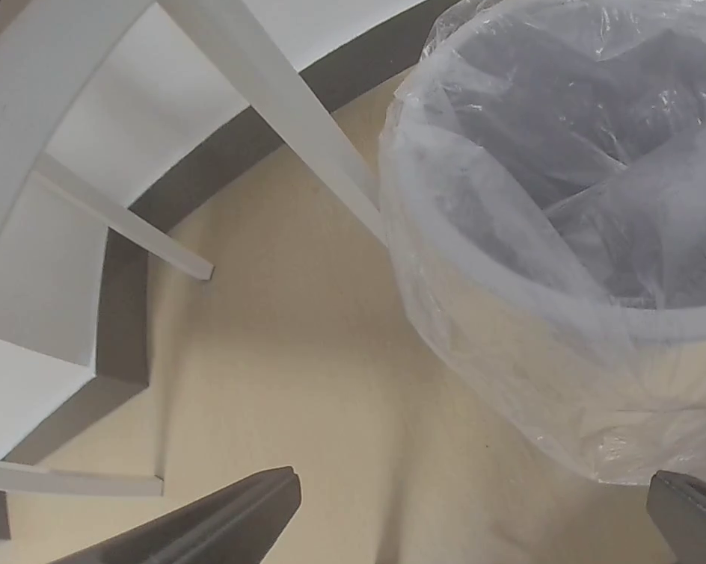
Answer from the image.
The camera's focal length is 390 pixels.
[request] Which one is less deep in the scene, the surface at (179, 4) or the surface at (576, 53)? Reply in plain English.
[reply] Of the surface at (576, 53) and the surface at (179, 4), the one nearer the lens is the surface at (179, 4).
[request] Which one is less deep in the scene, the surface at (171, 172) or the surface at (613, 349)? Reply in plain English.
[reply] Of the surface at (613, 349) and the surface at (171, 172), the one nearer the lens is the surface at (613, 349).
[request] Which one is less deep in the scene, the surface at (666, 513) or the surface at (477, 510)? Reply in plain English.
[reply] Of the surface at (477, 510) and the surface at (666, 513), the one nearer the lens is the surface at (666, 513).
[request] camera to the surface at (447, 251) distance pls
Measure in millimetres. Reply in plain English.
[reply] Seen from the camera, the surface at (447, 251) lies at a depth of 152mm.
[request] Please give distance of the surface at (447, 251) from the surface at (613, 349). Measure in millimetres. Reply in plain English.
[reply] Going straight from the surface at (447, 251) to the surface at (613, 349) covers 75mm.
